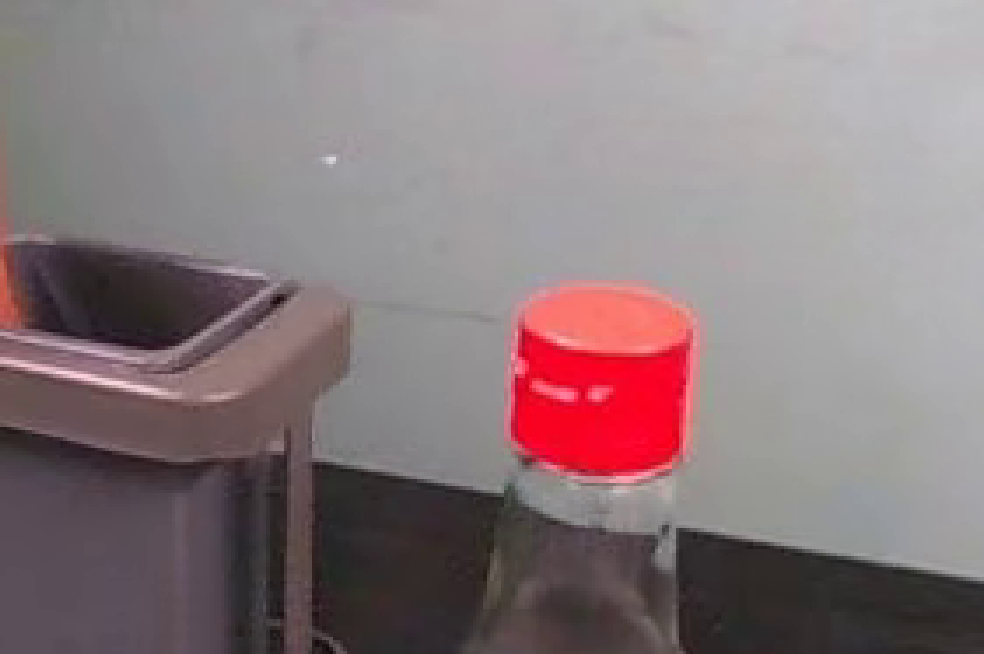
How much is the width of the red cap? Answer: The red cap: about 27 millimeters.
